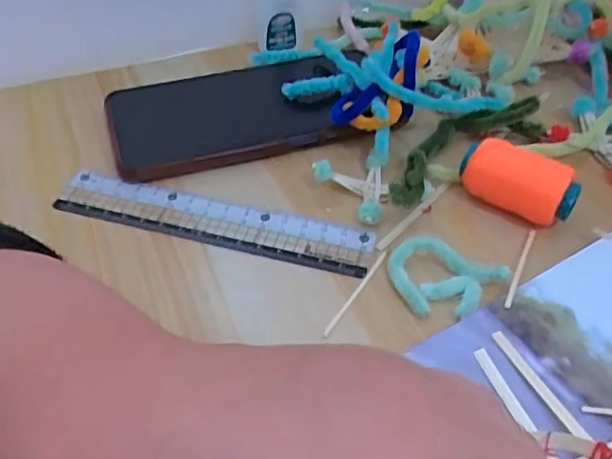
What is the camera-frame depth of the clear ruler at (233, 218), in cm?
29.0
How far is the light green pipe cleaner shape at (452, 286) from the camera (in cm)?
25.7
